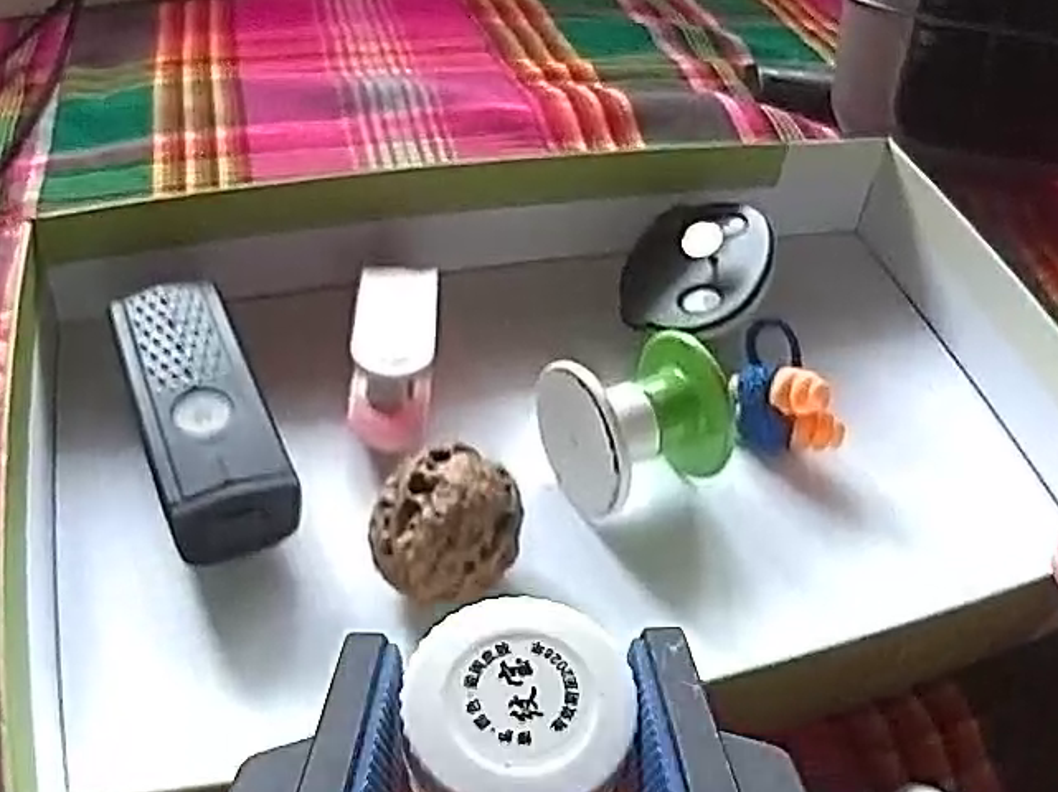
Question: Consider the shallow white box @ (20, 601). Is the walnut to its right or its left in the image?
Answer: right

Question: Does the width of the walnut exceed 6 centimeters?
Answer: nope

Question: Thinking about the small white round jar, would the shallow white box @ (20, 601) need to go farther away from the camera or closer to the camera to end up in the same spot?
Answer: closer

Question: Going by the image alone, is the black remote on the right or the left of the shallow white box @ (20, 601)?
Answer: right

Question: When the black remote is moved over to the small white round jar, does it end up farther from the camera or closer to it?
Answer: closer

